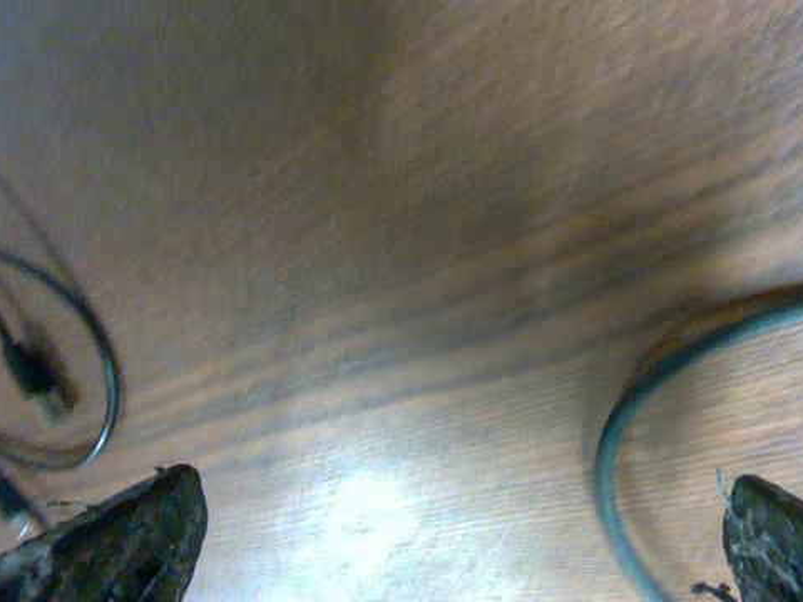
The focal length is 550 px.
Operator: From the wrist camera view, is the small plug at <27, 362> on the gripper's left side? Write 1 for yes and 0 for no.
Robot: 1
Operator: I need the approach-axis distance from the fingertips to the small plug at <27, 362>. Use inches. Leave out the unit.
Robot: 4.2
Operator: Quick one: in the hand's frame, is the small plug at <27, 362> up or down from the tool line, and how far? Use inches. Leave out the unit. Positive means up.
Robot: -1.5
